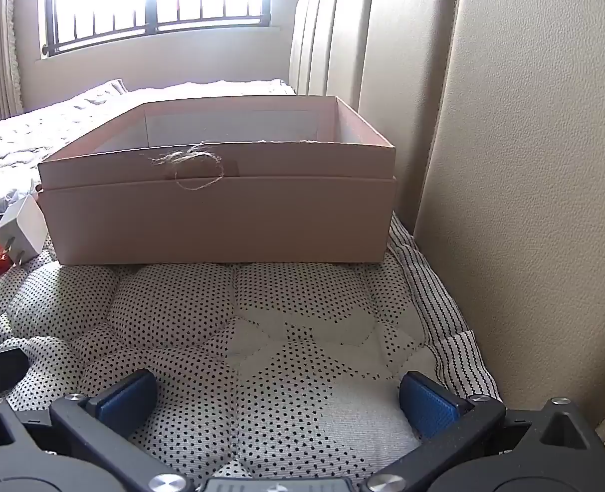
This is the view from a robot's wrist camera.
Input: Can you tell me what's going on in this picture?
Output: An open pink box sits on a quilted, dotted bed cover beside a padded beige headboard, with a gripper's two blue-padded fingers in the foreground and a barred window behind.
Input: point (173,76) further than 90 cm from cam
Output: yes
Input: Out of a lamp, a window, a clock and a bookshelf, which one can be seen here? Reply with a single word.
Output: Window
Input: What depth does the camera see point (305,81) at (cm)?
Output: 78.0 cm
Input: Judging from the image, how far is point (305,81) from point (229,275) (cm)?
Output: 69.8 cm
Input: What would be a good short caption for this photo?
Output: A gripper faces an open pink box on a dotted bed cover.
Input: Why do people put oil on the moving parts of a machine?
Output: Oil reduces friction, so the parts move smoothly and wear out more slowly.
Input: The open pink cardboard box at (216,219) — depth (cm)?
Output: 19.3 cm
